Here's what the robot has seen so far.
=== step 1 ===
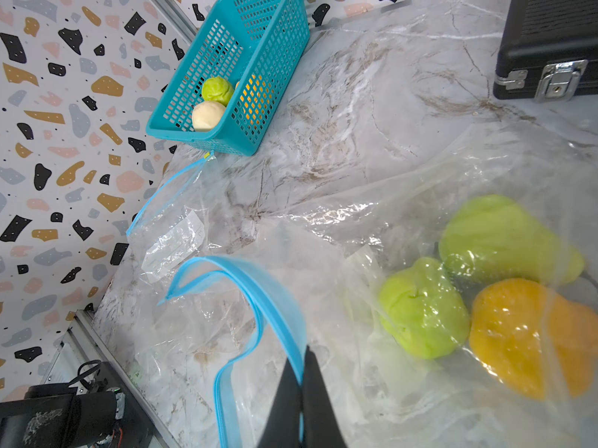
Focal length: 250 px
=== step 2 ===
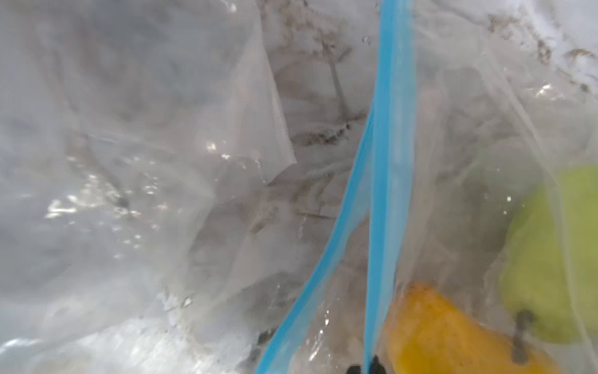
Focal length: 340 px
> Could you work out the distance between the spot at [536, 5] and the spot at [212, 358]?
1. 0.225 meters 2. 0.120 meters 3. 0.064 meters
1
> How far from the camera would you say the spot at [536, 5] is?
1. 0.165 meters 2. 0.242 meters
1
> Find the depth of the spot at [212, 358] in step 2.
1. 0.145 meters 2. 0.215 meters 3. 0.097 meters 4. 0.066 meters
1
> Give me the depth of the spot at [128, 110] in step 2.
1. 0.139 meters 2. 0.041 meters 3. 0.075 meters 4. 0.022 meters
1
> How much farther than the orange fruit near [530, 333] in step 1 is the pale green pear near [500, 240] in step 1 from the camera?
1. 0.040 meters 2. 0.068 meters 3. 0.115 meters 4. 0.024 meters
1
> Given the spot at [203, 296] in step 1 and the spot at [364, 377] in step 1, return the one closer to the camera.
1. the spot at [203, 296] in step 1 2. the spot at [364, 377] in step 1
2
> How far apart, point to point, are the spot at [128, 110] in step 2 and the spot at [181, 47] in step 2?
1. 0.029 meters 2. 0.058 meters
1
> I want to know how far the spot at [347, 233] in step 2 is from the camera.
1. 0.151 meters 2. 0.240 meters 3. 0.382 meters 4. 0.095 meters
1
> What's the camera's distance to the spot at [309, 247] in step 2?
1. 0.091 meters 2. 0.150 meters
2
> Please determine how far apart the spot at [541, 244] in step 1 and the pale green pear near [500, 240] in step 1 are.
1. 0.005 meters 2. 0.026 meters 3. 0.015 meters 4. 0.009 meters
2
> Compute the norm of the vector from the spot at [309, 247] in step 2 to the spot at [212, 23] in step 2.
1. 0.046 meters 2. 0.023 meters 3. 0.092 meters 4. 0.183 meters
3
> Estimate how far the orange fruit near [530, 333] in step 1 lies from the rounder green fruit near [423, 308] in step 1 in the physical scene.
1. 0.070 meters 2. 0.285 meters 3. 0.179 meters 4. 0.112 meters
1
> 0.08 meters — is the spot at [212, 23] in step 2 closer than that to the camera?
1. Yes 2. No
2
